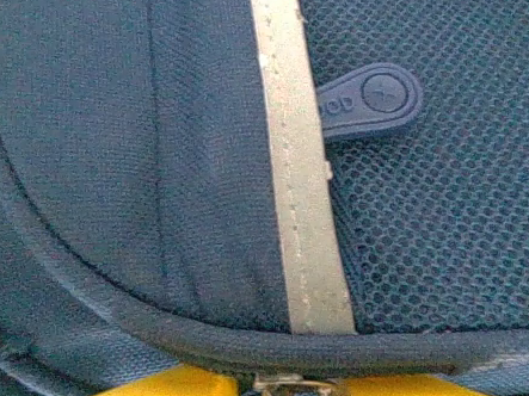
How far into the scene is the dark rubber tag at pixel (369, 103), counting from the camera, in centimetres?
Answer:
I'd estimate 9.3 centimetres.
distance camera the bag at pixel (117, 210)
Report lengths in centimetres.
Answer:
It's roughly 9.6 centimetres from the lens.
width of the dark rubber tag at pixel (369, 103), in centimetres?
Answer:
Around 1.4 centimetres across.
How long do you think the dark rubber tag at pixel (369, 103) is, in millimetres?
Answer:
Around 21 millimetres long.
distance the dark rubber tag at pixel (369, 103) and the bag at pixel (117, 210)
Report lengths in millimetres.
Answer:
Somewhere around 55 millimetres.
